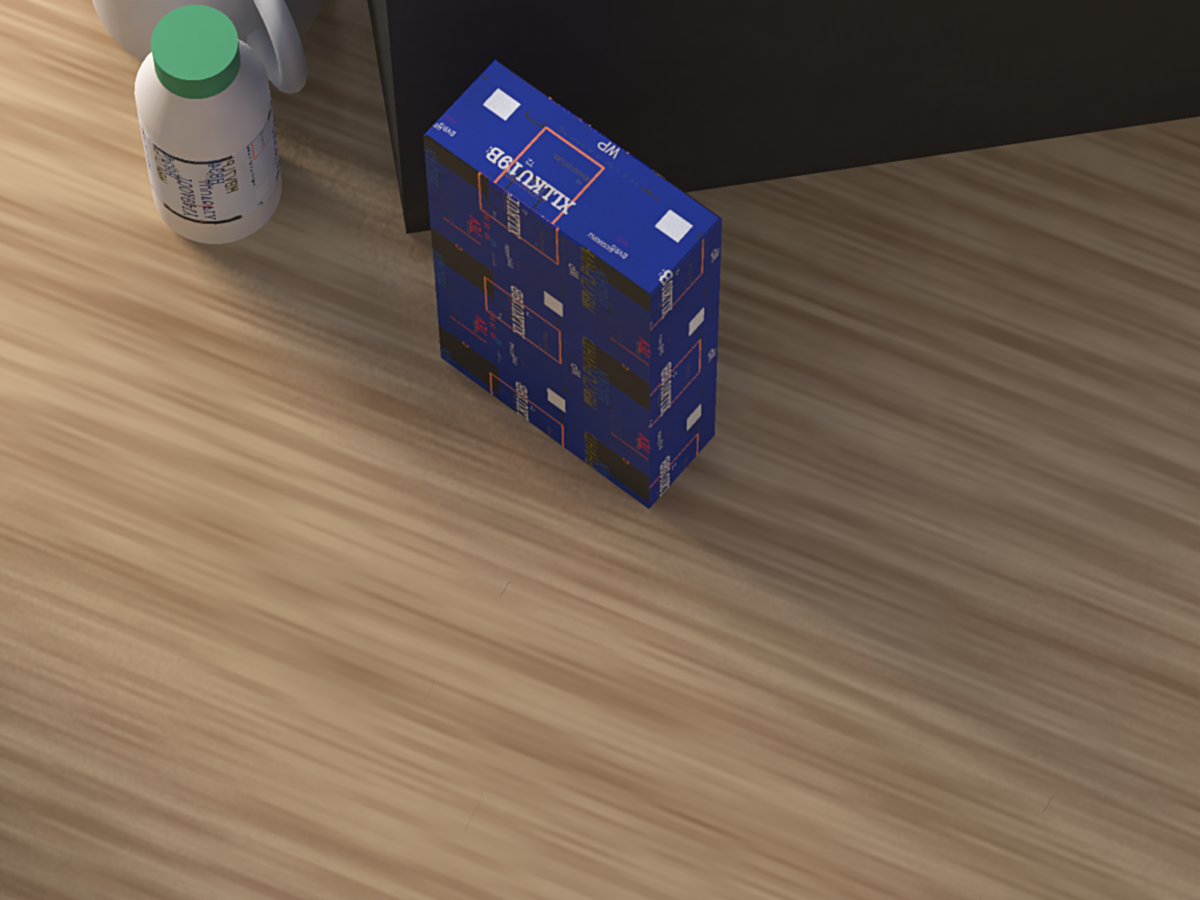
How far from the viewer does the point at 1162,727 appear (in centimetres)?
167.9

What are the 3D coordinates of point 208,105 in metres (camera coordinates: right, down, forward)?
(-0.135, -0.119, 1.689)

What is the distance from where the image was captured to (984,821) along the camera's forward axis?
5.461 feet

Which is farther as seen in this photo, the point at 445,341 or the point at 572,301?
the point at 445,341

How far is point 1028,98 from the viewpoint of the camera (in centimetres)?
175.0

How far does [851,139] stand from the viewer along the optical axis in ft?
5.761

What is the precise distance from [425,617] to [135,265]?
17.5 centimetres

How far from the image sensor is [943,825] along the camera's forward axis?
5.460 feet

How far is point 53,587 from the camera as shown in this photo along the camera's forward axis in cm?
170.5

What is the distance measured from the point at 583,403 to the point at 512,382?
0.133 feet

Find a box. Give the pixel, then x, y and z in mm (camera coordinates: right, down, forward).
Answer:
(574, 282), at (-8, -55, 1605)

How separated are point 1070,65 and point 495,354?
23.0 cm

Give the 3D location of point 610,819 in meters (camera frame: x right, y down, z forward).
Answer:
(0.004, 0.126, 1.666)

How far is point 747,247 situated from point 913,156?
0.071 m

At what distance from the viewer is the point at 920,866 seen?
5.438ft

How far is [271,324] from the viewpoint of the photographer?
1.749m

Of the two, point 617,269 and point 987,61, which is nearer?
point 617,269
